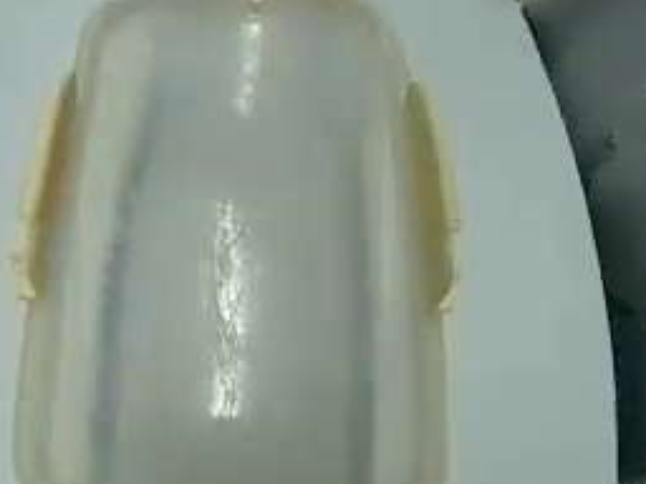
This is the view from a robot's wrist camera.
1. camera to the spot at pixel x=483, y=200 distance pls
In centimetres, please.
That's 26.2 centimetres.
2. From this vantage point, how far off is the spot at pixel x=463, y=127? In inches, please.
The spot at pixel x=463, y=127 sits about 11.0 inches away.
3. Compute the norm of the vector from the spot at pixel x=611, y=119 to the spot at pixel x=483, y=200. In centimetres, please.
Approximately 13.3 centimetres.
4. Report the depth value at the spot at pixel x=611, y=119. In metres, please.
That's 0.307 metres.
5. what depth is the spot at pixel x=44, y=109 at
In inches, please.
Close to 9.7 inches.
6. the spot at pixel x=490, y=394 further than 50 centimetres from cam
No
